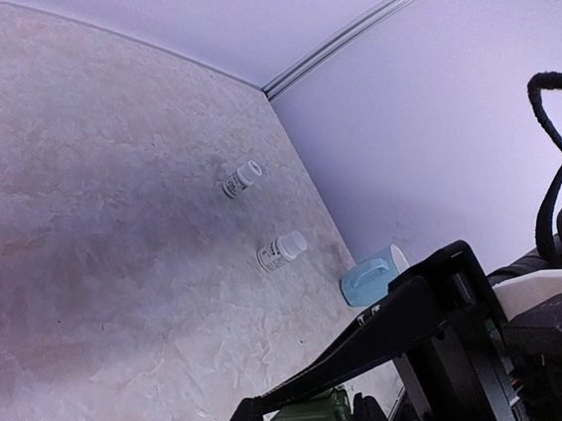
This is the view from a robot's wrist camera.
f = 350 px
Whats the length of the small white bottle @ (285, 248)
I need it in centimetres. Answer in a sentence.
My estimate is 6.5 centimeters.
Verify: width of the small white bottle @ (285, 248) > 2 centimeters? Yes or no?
yes
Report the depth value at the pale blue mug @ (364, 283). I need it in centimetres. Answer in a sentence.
The pale blue mug @ (364, 283) sits about 56.7 centimeters away.
